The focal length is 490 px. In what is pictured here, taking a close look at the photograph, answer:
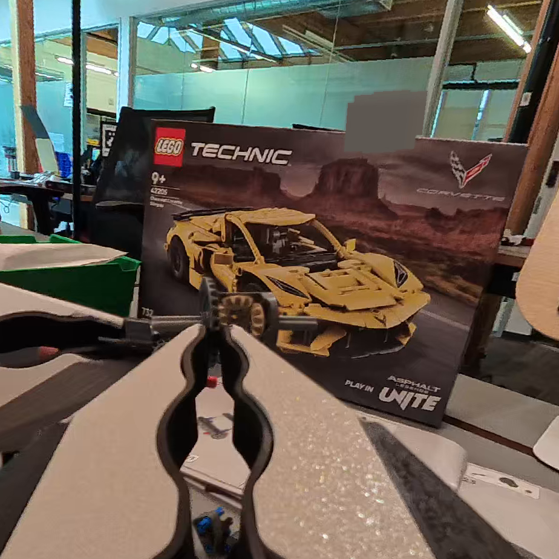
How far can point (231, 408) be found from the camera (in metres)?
0.458

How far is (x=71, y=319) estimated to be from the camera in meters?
0.149

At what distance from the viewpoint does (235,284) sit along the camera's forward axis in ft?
1.838

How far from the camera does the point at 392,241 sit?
499 mm

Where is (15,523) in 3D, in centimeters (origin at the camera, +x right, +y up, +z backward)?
(-4.0, -3.7, -6.4)

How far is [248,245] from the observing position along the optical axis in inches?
21.76

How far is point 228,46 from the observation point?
17.865ft

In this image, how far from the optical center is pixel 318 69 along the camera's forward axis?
468.3 cm

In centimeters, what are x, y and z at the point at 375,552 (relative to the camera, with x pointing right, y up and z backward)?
(1.4, -4.0, -6.6)

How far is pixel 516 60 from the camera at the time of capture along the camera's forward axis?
4253 millimetres

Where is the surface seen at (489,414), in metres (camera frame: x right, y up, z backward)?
(0.231, -0.155, -0.554)

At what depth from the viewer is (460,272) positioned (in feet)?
1.570
